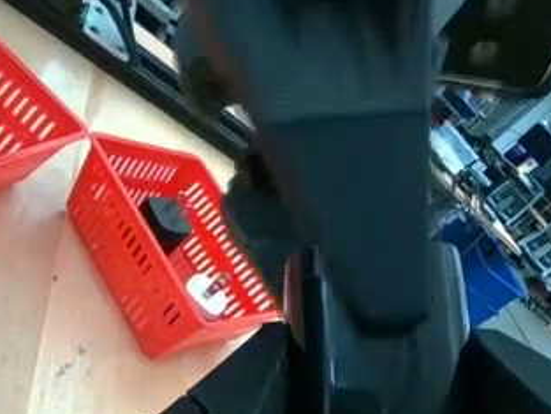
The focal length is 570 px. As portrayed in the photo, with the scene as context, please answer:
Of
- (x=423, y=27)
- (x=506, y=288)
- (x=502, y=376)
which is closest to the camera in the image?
(x=502, y=376)

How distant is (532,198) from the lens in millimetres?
4688

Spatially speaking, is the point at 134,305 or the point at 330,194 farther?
the point at 134,305

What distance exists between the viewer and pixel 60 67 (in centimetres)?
53.3

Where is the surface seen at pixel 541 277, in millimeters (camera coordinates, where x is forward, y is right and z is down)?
(4664, 2267, 596)

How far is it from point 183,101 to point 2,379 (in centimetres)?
41.2

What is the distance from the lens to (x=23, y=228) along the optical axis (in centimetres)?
35.9

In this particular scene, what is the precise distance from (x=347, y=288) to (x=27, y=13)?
21.68 inches

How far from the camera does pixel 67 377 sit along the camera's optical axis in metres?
0.303

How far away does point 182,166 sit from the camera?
0.455 meters

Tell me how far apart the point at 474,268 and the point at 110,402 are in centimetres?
301.7

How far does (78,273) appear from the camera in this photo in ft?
1.191

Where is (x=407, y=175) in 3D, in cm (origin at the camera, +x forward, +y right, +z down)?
(9.3, 2.2, -0.5)

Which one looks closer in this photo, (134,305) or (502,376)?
(502,376)

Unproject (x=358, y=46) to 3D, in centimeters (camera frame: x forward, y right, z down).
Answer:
(10.2, 1.5, -2.8)

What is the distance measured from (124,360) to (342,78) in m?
0.284

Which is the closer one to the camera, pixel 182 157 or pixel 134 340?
pixel 134 340

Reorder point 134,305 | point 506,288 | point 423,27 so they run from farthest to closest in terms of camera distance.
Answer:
point 506,288 → point 134,305 → point 423,27

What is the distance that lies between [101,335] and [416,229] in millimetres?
287

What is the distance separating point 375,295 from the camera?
0.088 meters

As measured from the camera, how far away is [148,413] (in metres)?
0.323

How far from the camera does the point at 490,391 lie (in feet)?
0.276
